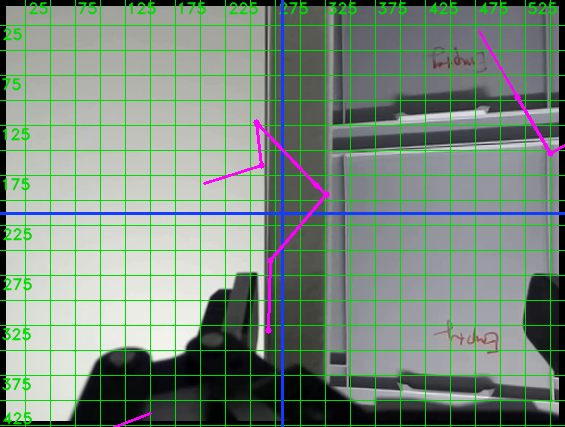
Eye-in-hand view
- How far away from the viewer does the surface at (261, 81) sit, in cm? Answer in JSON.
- {"value_cm": 78.7}
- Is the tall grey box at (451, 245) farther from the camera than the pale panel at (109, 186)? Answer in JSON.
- {"value": false}
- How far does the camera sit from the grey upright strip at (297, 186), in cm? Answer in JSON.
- {"value_cm": 13.2}
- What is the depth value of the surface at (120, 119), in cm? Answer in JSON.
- {"value_cm": 86.2}
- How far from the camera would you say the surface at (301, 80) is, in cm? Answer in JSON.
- {"value_cm": 13.3}
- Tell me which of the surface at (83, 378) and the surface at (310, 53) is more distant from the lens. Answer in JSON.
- {"value": "surface at (83, 378)"}
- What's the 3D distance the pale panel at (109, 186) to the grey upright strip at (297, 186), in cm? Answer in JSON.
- {"value_cm": 79.3}
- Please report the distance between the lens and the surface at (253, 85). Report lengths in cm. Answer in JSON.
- {"value_cm": 79.2}
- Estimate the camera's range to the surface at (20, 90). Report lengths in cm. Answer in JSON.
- {"value_cm": 92.5}
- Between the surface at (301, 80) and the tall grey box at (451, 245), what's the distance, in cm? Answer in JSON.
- {"value_cm": 65.6}
